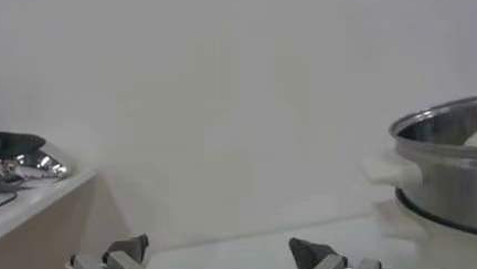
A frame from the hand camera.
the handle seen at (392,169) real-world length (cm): 5.9
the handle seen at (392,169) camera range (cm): 33.9
